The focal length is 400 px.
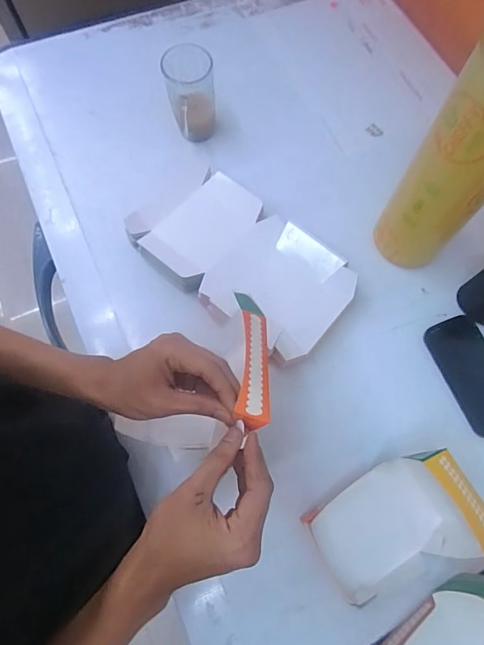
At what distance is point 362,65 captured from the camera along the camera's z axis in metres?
0.773

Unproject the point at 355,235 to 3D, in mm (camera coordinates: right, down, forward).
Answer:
(188, -145, 645)

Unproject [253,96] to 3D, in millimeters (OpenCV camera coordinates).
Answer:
(24, -420, 740)

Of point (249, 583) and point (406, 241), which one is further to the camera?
point (406, 241)

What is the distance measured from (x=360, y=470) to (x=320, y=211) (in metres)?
0.413

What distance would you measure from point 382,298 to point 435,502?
29.1 centimetres

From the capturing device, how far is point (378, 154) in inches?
27.35

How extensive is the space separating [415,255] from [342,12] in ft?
1.963

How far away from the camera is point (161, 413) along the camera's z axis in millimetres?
357

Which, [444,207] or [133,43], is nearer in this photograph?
[444,207]

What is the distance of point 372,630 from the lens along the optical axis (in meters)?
0.456

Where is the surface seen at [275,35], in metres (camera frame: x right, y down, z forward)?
(0.071, -0.574, 0.795)

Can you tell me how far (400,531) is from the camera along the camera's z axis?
0.486m

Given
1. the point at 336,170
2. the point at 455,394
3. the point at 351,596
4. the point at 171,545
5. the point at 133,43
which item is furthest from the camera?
the point at 133,43

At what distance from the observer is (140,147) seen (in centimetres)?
72.2

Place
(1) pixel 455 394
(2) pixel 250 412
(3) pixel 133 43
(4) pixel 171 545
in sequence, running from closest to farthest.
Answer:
1. (4) pixel 171 545
2. (2) pixel 250 412
3. (1) pixel 455 394
4. (3) pixel 133 43

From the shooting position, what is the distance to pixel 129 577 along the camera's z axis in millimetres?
304

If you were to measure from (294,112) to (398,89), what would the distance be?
0.207 meters

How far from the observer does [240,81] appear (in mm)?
752

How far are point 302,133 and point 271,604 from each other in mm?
732

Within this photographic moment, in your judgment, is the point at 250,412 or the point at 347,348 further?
the point at 347,348

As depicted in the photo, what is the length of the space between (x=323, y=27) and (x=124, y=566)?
967mm

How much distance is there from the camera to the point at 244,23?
2.680ft
